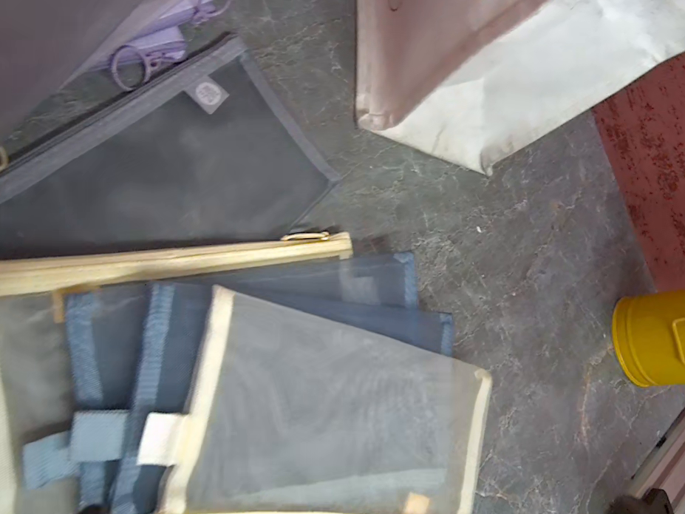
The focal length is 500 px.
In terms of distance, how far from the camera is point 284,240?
13.10 inches

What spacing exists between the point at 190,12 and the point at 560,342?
0.41 metres

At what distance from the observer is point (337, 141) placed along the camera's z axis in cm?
38.2

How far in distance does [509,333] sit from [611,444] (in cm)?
16.5

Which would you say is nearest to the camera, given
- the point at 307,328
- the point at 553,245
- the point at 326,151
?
the point at 307,328

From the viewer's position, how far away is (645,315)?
0.50 m

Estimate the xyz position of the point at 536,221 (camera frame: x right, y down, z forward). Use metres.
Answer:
(0.198, -0.034, 0.495)

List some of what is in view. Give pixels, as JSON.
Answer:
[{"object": "cream-trimmed mesh pencil pouch", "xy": [326, 410]}]

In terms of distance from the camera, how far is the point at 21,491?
236mm

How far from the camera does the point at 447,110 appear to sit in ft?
1.32

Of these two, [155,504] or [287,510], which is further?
[287,510]

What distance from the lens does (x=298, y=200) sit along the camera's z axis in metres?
0.35

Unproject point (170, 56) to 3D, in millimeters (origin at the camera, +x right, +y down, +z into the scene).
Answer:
(-110, -121, 320)

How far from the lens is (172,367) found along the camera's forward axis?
0.26 metres

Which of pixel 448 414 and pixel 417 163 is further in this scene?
pixel 417 163

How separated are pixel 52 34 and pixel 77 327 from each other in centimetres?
14.2

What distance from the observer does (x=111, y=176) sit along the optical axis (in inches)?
11.40

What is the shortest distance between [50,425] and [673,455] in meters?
0.59
